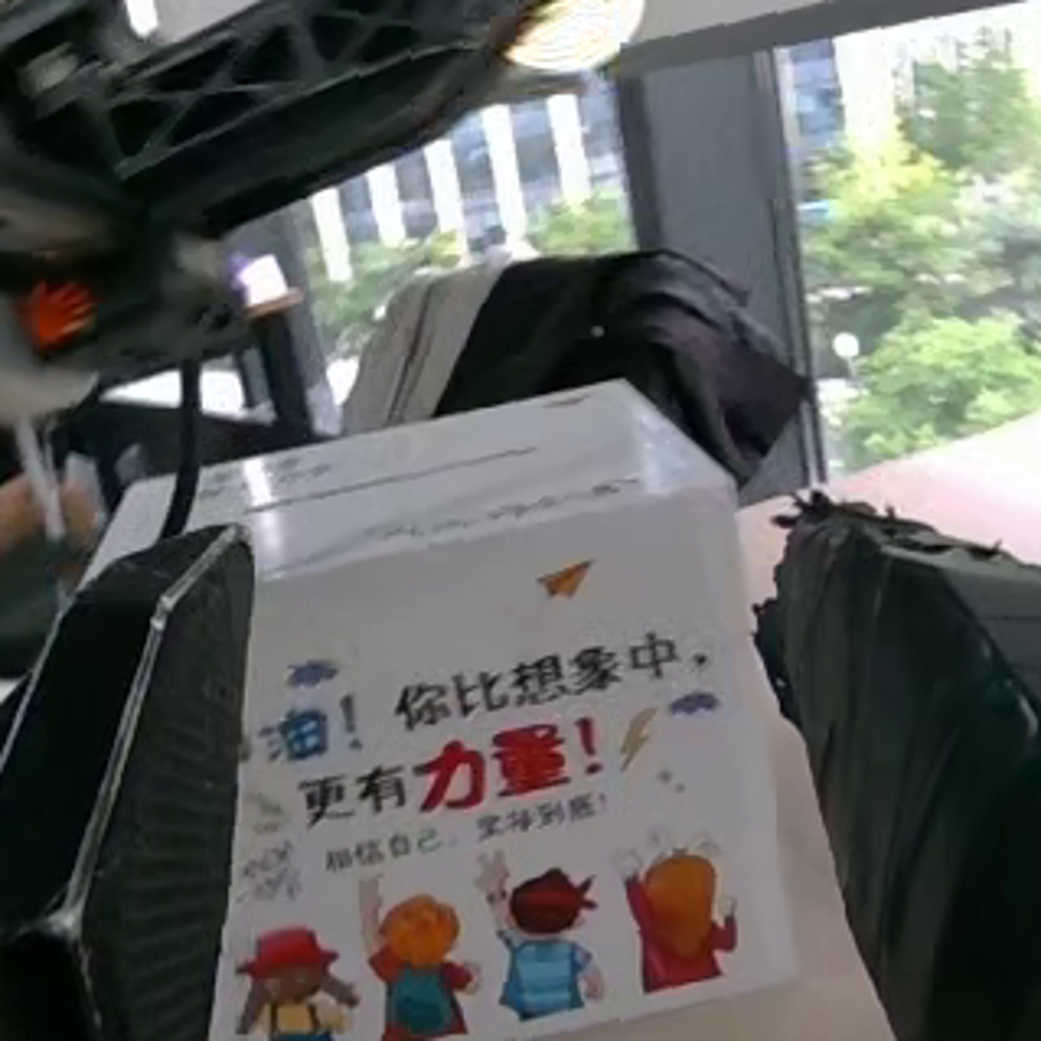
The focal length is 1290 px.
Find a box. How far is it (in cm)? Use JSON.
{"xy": [510, 788], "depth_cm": 32.4}
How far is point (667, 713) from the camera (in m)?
0.321
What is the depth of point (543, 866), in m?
0.330
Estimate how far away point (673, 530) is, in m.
0.308
